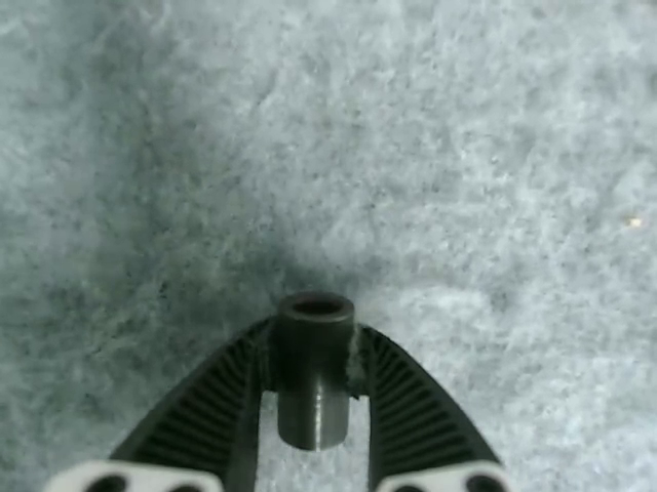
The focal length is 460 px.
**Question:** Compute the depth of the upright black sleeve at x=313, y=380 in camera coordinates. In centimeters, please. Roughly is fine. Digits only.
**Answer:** 10

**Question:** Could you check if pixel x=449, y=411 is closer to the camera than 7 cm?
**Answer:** no

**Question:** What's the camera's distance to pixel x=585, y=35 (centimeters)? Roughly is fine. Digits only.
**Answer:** 13

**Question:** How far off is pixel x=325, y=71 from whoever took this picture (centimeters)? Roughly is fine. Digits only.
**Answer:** 13

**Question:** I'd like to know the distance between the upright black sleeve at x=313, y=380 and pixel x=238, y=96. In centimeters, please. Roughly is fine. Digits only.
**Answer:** 8

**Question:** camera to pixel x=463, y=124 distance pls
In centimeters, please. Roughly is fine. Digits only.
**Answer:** 13

